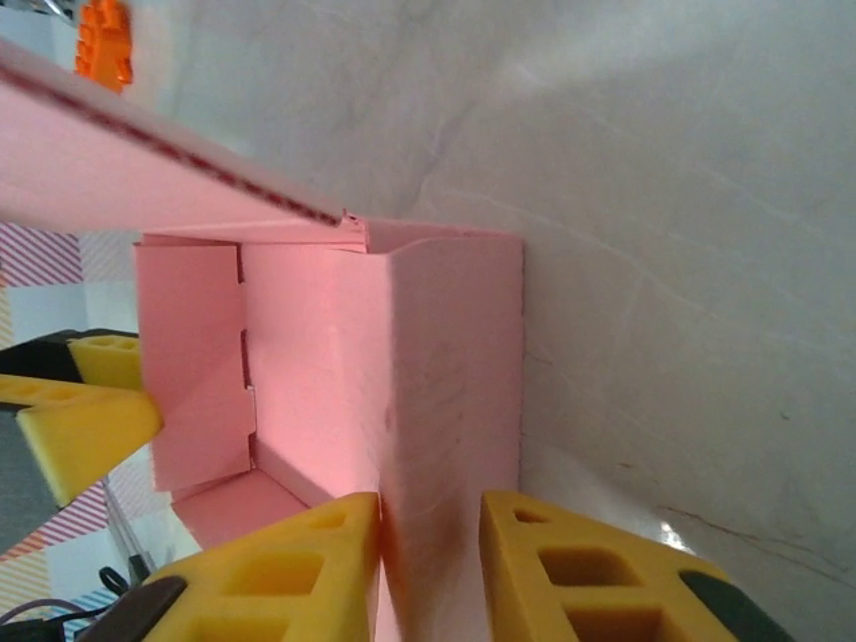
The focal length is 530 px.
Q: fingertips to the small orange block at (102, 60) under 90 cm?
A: Yes.
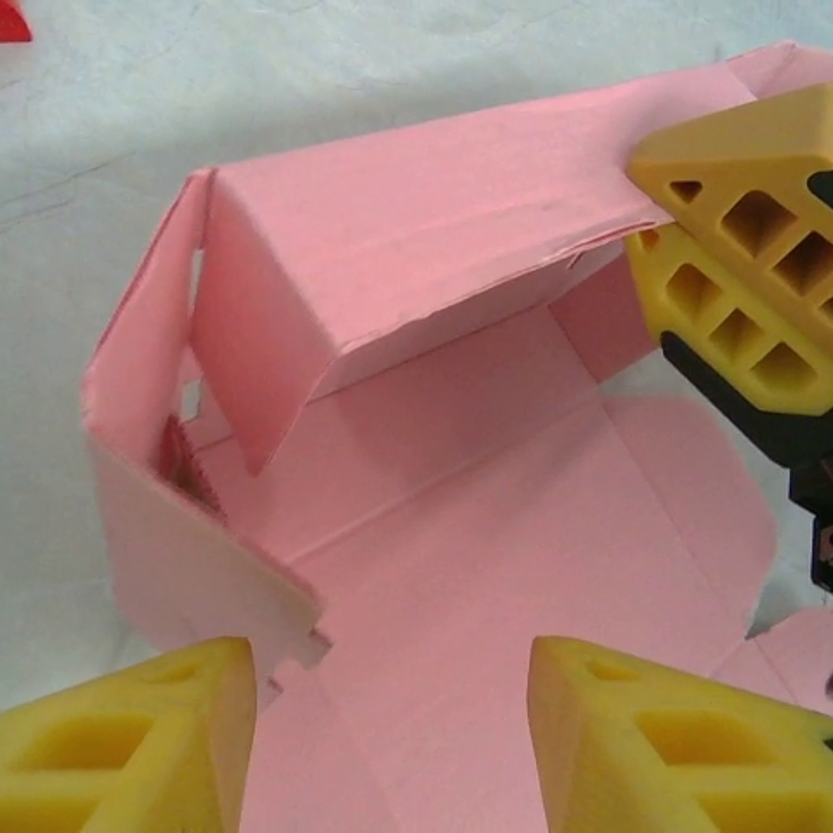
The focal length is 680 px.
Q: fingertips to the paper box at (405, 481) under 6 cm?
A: No.
